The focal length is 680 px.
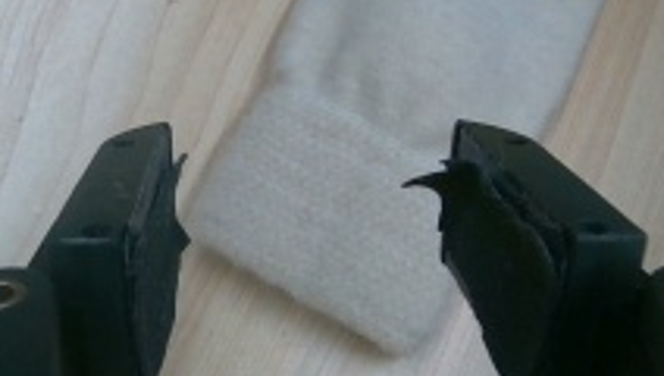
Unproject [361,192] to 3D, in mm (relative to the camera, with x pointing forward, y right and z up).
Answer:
(190, 8, -1)

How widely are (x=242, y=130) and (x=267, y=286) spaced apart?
0.045 m

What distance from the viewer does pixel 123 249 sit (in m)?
0.077

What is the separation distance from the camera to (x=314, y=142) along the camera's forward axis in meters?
0.192

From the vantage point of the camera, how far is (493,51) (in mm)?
214

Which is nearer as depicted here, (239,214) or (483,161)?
(483,161)

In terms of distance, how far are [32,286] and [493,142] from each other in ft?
0.222

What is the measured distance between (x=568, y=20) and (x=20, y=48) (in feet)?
0.579

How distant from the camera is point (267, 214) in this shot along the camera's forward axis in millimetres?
183

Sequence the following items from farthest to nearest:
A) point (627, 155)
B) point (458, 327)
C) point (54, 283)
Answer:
1. point (627, 155)
2. point (458, 327)
3. point (54, 283)

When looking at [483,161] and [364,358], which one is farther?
[364,358]

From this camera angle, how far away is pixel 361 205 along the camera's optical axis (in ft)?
0.619

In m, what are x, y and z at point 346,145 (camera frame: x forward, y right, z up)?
(0.192, 0.003, 0.012)

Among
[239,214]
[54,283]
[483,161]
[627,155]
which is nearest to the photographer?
[54,283]

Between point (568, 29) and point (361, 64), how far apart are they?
7.8 cm

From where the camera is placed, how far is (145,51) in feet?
0.684

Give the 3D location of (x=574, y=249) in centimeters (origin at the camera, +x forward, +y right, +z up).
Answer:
(7.9, 2.7, -0.7)

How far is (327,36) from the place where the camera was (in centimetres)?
20.9

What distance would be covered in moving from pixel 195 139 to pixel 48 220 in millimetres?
49

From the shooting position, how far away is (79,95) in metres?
0.198

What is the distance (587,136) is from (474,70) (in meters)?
0.056

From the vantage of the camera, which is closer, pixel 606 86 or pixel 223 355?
pixel 223 355

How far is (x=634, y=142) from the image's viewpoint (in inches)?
9.54
